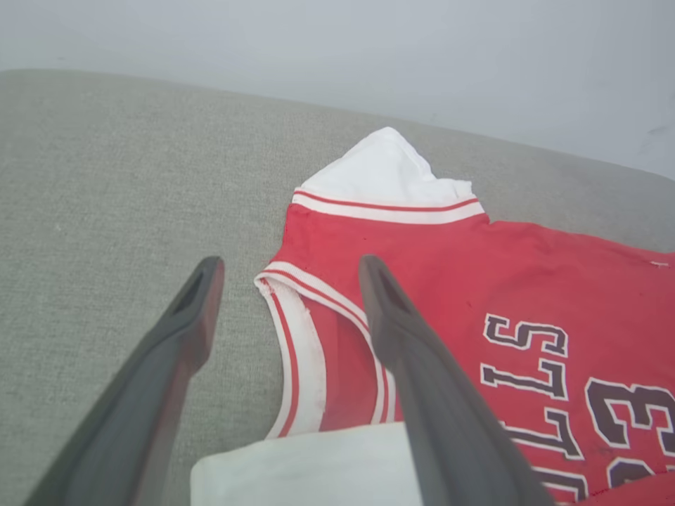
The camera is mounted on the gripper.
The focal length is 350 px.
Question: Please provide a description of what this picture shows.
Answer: A red sports jersey with white striped trim and outlined lettering lies on a grey surface, with white fabric nearby and two dark gripper fingers in the foreground.

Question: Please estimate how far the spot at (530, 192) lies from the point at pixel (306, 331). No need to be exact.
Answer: 0.31 m.

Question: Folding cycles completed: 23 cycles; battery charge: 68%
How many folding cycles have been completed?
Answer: A total of 23 folding cycles have been completed.

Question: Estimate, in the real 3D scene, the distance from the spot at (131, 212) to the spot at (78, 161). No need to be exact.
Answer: 0.08 m.

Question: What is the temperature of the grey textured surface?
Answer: The photo cannot show that.

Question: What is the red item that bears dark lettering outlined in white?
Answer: A sports jersey.

